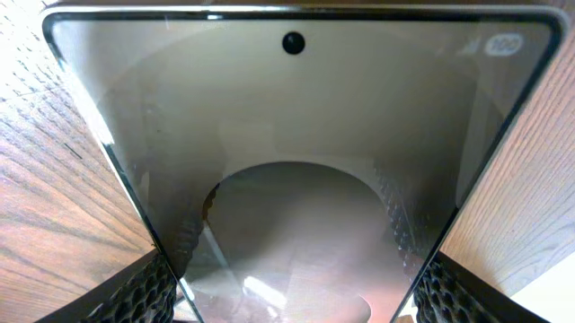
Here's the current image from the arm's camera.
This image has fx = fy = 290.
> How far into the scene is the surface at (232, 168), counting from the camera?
8 cm
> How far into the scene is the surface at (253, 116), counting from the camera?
7 cm
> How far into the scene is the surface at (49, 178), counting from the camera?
15 cm
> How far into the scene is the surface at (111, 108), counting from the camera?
7 cm
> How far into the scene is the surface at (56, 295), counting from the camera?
25 cm
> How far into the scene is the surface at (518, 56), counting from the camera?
7 cm
